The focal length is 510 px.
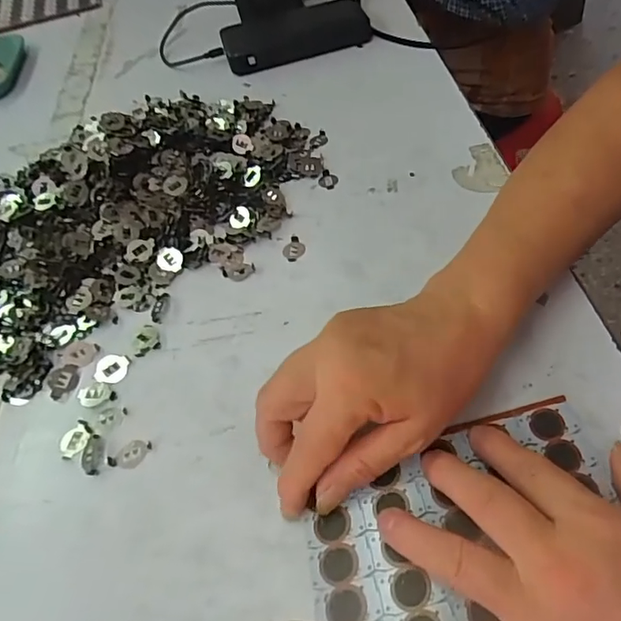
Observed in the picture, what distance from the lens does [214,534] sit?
0.272 metres

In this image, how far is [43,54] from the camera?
633 millimetres

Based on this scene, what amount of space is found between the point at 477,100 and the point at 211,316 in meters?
0.621

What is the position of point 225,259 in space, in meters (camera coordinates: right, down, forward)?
(-0.057, -0.038, 0.386)

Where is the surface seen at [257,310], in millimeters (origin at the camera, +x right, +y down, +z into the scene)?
(-31, -1, 353)

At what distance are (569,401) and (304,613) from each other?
0.559 ft

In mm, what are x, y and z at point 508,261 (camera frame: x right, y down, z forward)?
(106, -26, 255)

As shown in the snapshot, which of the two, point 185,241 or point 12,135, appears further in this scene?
point 12,135

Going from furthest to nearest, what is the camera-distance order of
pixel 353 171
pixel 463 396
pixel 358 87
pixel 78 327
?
pixel 358 87 → pixel 353 171 → pixel 78 327 → pixel 463 396

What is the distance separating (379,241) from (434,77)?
23.7 cm

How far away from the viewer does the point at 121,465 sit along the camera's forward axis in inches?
12.10

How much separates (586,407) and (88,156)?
39.6 cm

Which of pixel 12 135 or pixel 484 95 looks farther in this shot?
pixel 484 95

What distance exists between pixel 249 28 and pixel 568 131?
1.275 ft

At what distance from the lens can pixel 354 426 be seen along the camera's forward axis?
236mm

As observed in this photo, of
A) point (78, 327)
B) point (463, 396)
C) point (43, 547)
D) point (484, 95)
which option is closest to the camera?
point (463, 396)

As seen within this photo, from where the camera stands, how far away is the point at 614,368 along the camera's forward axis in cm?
26.7

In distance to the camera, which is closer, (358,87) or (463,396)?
(463,396)

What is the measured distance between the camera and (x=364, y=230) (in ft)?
1.233

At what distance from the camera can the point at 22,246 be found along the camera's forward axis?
1.366 feet

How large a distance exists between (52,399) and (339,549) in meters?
0.201

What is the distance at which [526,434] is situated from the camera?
0.844ft

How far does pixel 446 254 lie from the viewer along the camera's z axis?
0.344m
